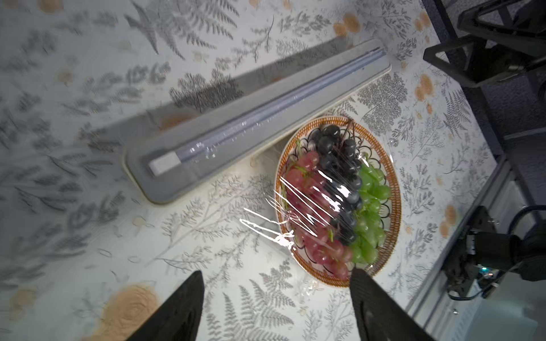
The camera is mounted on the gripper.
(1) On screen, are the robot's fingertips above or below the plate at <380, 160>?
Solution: Below.
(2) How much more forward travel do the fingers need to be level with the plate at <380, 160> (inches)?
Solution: 8.0 inches.
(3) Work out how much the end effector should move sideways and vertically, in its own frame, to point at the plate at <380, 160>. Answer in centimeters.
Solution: Right 15.8 centimeters; down 3.2 centimeters.
